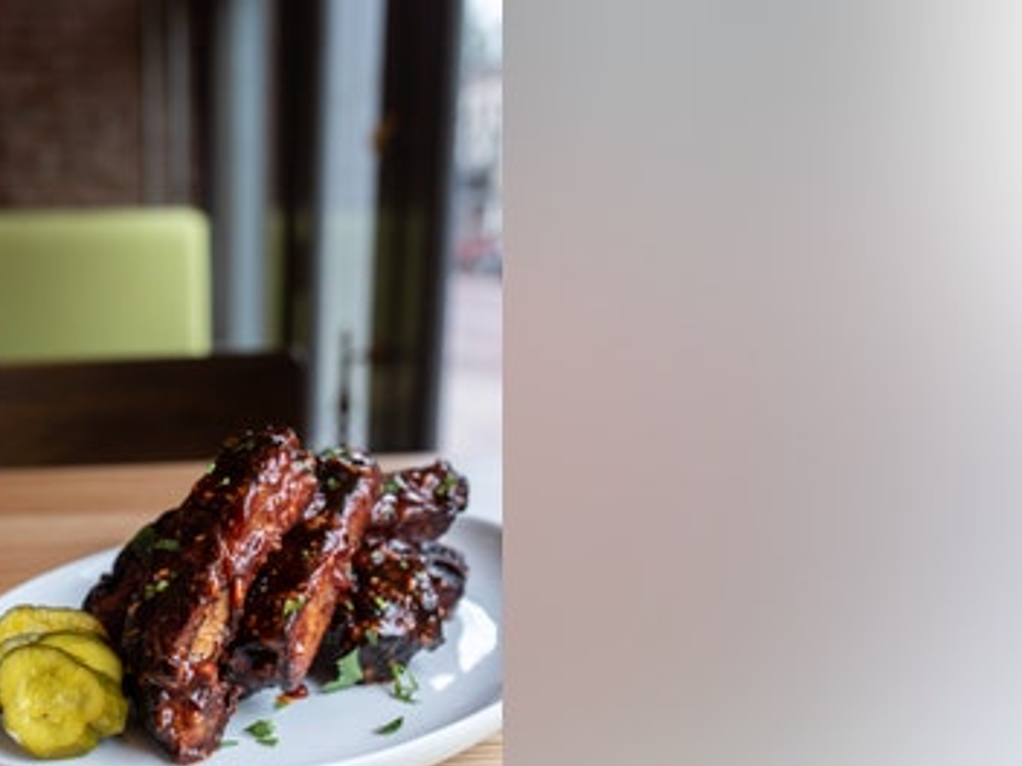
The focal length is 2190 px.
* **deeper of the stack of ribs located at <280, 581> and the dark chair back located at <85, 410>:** The dark chair back
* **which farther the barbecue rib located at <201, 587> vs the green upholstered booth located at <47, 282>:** The green upholstered booth
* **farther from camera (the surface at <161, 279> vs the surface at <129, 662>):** The surface at <161, 279>
